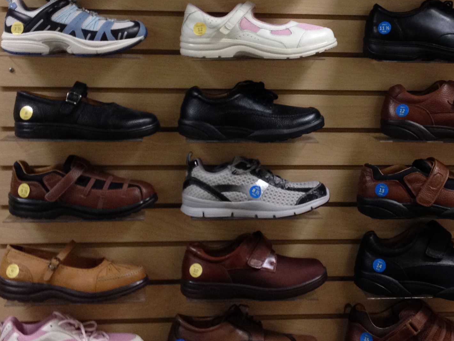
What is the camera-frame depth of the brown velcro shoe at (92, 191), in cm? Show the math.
Edges: (9, 188), (155, 191)
Actual size across the line of sight ~ 28.0 cm
Size in pixels = sqrt((155 - 9)**2 + (191 - 188)**2) = 146 px
Focal length ~ 1060 px
Distance = focal length * actual size / size in pixels = 1060 * 28.0 / 146 = 203.3 cm
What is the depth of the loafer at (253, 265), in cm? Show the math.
Edges: (182, 266), (324, 266)
Actual size across the line of sight ~ 27.9 cm
Size in pixels = 324 - 182 = 142 px
Distance = focal length * actual size / size in pixels = 1060 * 27.9 / 142 = 208.3 cm
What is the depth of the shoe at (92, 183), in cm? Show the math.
Edges: (9, 190), (156, 193)
Actual size across the line of sight ~ 28.2 cm
Size in pixels = sqrt((156 - 9)**2 + (193 - 190)**2) = 147 px
Distance = focal length * actual size / size in pixels = 1060 * 28.2 / 147 = 203.3 cm
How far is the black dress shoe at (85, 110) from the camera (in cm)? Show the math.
Edges: (13, 112), (156, 116)
Actual size across the line of sight ~ 27.4 cm
Size in pixels = sqrt((156 - 13)**2 + (116 - 112)**2) = 143 px
Distance = focal length * actual size / size in pixels = 1060 * 27.4 / 143 = 203.1 cm
